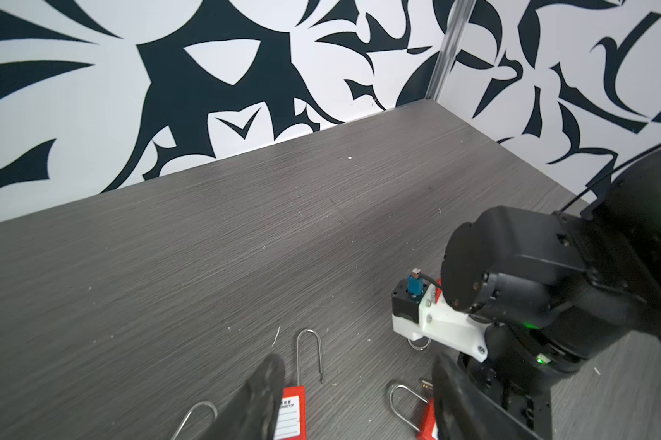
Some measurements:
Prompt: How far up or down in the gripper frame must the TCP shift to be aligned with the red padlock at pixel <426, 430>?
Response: down: 207 mm

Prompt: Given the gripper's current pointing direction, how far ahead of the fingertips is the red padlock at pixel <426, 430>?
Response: 83 mm

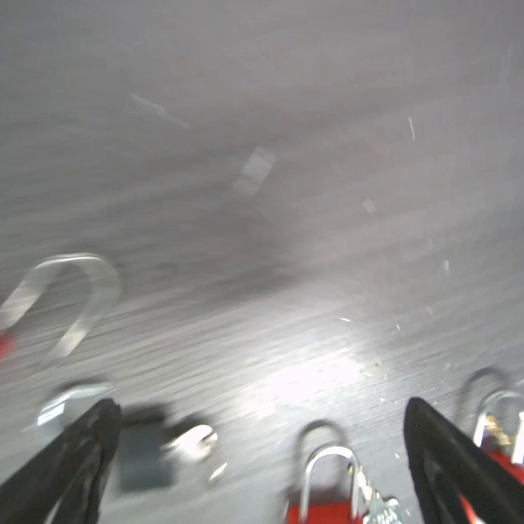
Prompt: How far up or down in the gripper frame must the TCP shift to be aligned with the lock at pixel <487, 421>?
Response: down: 74 mm

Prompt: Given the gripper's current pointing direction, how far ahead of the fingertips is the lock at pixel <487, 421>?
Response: 49 mm

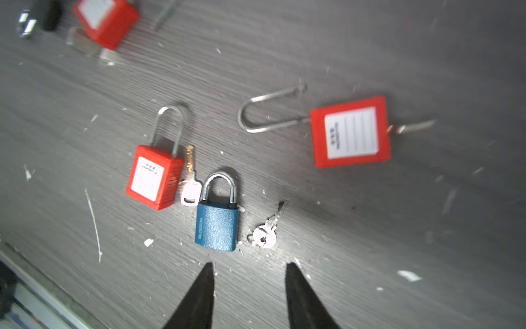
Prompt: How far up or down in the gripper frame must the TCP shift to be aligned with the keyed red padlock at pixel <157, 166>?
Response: up: 15 mm

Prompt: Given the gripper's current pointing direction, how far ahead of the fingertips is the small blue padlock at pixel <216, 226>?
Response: 56 mm

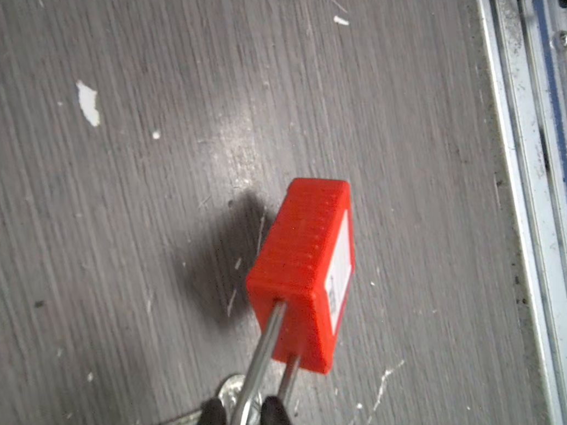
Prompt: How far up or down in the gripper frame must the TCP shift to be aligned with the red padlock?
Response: up: 30 mm

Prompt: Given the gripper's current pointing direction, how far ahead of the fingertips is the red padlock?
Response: 25 mm

